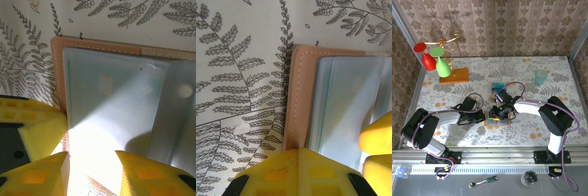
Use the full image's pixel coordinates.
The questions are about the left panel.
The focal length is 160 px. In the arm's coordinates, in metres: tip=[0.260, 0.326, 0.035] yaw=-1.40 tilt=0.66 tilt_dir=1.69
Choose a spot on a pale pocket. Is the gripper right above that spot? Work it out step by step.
Pale pocket: at (121, 102)
Spot straight below the gripper: (104, 146)
Gap right in the picture ≈ 0.011 m
Gap up in the picture ≈ 0.036 m
Picture right, in the arm's axes = (cos(yaw), sin(yaw)) = (cos(-1.40), sin(-1.40)) = (0.170, -0.985)
Picture up, in the arm's axes = (-sin(yaw), cos(yaw)) = (0.985, 0.170)
Move = gap right · picture right + gap up · picture up = 0.011 · (0.170, -0.985) + 0.036 · (0.985, 0.170) = (0.037, -0.005) m
Goal = tip + move = (0.260, 0.326) + (0.037, -0.005) = (0.297, 0.321) m
Distance to move = √(0.037² + (-0.005)²) = 0.037 m
Lined up (within 0.02 m)? 0.037 ≥ 0.02, so no
